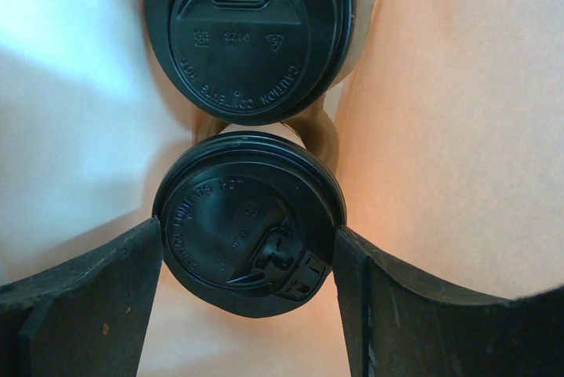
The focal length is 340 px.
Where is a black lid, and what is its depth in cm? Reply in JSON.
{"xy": [248, 211], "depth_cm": 13.5}
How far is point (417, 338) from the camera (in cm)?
6.5
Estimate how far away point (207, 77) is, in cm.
13.0
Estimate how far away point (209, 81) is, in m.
0.13
